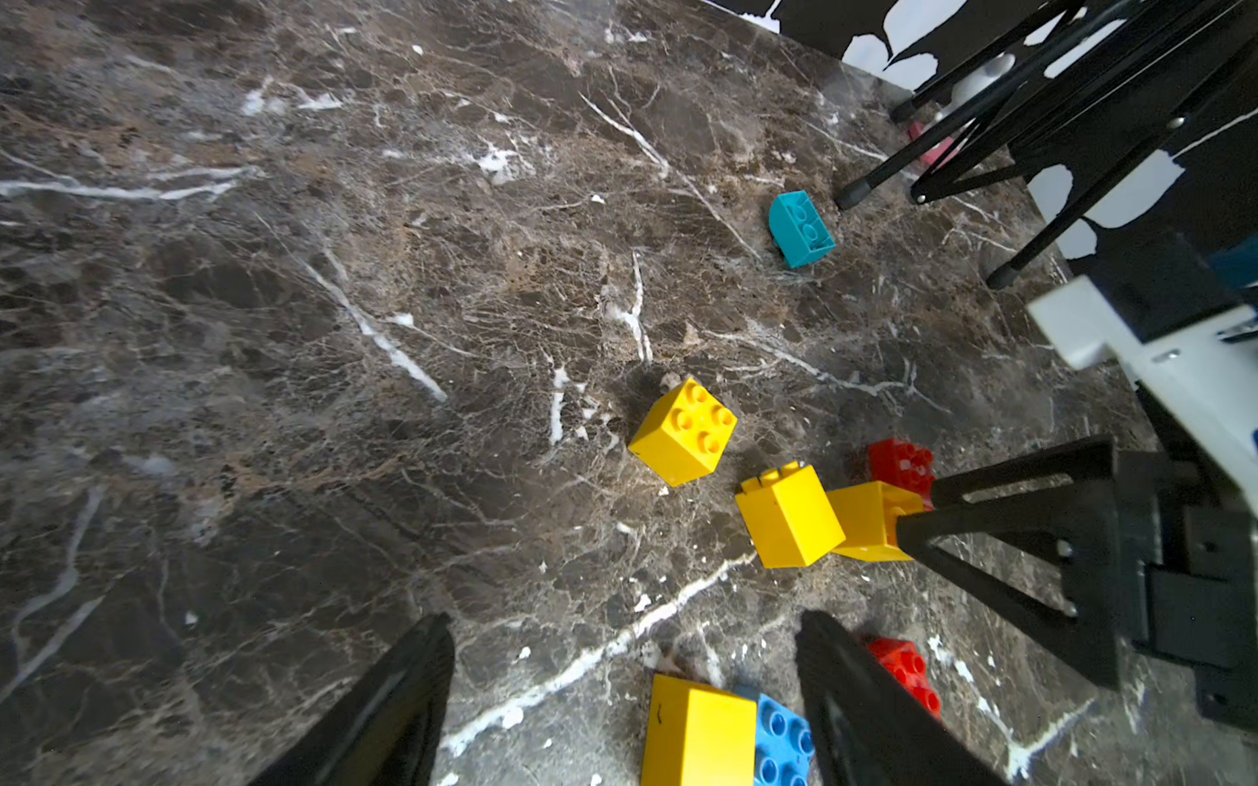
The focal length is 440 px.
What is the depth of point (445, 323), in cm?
21.6
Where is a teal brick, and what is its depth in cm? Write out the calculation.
Position in the image: (800, 228)
Edge pixels: (778, 196), (816, 262)
Size in pixels = √((816 − 778)² + (262 − 196)²) = 76 px
Actual size ≈ 5.3 cm
Distance = focal length × actual size / size in pixels = 440 × 5.3 / 76 = 30.7 cm
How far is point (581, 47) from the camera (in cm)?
32.9
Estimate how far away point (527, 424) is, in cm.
21.4
